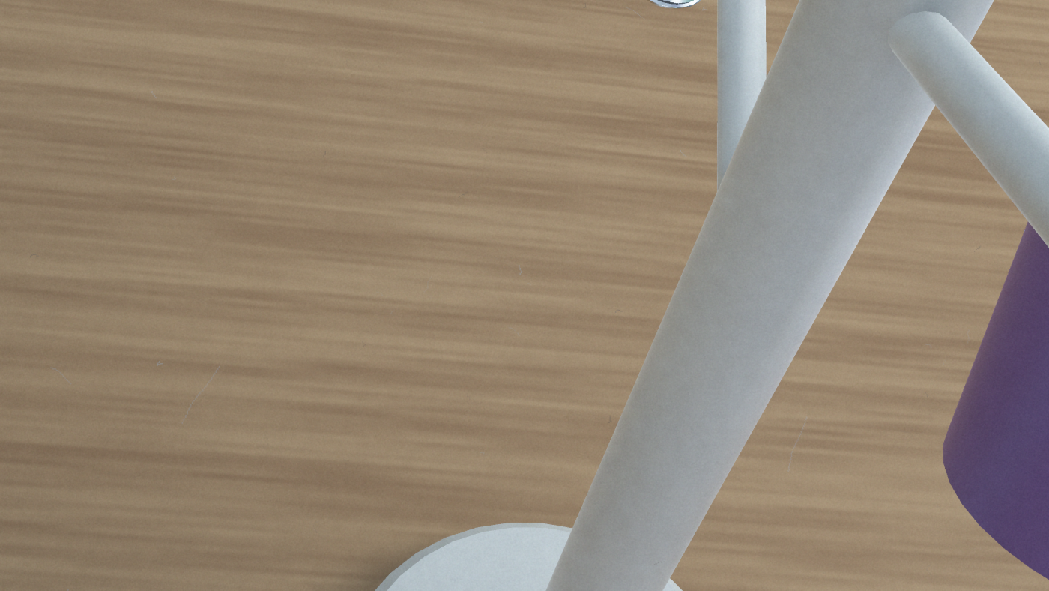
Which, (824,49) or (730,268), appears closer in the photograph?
(824,49)

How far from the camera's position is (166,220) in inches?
18.52

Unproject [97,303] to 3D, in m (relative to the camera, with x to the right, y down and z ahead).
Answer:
(-0.121, 0.002, 0.449)

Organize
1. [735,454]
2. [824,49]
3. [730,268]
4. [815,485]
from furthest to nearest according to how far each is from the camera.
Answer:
1. [815,485]
2. [735,454]
3. [730,268]
4. [824,49]

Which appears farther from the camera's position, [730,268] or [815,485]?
[815,485]

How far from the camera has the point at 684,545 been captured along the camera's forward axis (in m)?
0.304

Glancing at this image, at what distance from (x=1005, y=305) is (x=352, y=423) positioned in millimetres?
209

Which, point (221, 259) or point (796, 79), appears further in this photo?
point (221, 259)

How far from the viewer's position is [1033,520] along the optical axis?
0.275 metres

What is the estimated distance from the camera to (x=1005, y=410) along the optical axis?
0.914 feet

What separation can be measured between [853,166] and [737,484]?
0.822 feet

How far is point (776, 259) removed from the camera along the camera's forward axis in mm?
229

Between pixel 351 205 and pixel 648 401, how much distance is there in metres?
0.234

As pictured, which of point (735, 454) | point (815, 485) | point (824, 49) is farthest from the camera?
point (815, 485)

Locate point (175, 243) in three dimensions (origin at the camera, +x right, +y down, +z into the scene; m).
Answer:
(-0.103, -0.015, 0.466)

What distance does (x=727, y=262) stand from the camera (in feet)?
0.773

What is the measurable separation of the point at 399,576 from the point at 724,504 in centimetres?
10.0

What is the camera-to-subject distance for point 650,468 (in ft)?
0.917

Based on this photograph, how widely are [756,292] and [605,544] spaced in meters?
0.085

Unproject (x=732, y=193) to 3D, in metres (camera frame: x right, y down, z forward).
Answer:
(0.030, -0.015, 0.230)

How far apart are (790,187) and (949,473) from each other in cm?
10.1

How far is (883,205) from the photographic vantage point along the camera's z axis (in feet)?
1.734

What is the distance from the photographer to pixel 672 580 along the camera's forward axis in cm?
41.7
